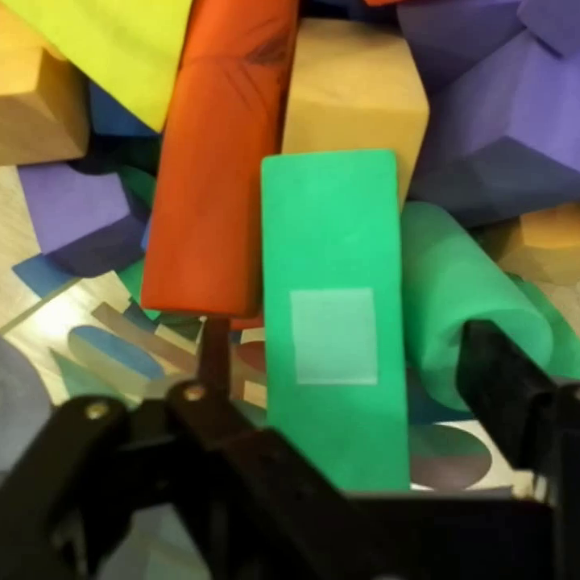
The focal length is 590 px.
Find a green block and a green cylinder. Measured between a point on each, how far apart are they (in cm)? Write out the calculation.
Green block: pixel (332, 275), depth ~ 15.8 cm
Green cylinder: pixel (457, 288), depth ~ 16.3 cm
Offset in the image plane ~ 3.5 cm
Depth offset = 16.3 - 15.8 = 0.5 cm
Distance = sqrt(offset in the image plane**2 + depth offset**2) = sqrt(3.5**2 + 0.5**2) = 3.5 cm
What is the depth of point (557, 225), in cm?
21.7
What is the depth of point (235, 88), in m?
0.174
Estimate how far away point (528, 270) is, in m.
0.239
